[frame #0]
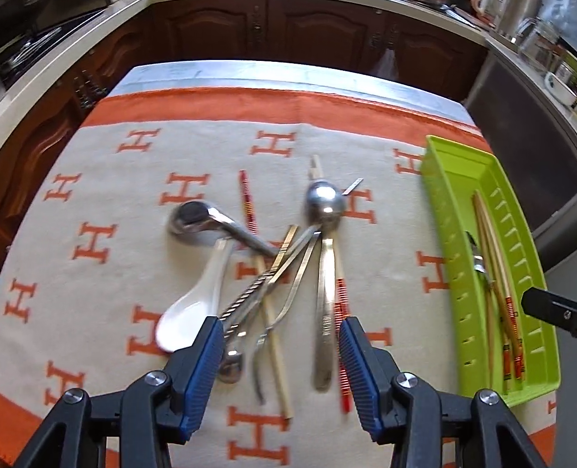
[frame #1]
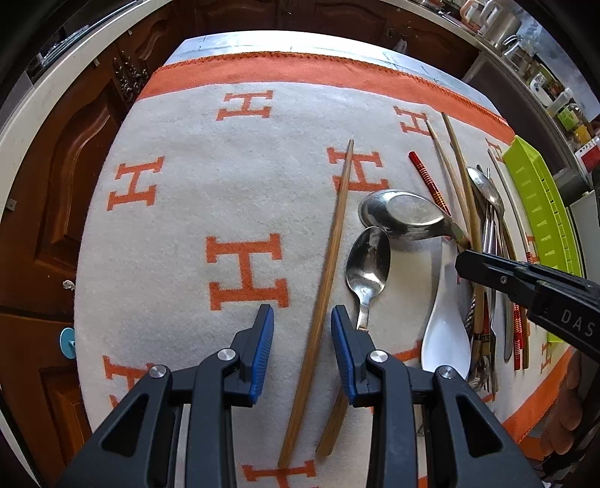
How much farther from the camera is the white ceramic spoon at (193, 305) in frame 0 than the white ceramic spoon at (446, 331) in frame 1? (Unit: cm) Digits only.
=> 8.4
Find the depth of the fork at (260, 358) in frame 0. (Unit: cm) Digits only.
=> 20.4
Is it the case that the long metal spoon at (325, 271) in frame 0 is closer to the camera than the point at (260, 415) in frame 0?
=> nope
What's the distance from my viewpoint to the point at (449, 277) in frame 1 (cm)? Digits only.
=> 14.3
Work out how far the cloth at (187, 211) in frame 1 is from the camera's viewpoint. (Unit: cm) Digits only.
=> 13.7
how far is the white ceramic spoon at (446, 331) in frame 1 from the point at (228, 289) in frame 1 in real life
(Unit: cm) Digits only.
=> 14.8
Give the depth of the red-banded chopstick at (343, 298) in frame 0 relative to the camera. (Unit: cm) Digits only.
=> 23.2
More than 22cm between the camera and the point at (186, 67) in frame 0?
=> yep
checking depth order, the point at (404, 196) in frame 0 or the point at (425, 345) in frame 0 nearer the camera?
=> point at (425, 345) in frame 0
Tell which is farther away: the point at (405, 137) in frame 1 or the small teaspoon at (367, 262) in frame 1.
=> point at (405, 137) in frame 1
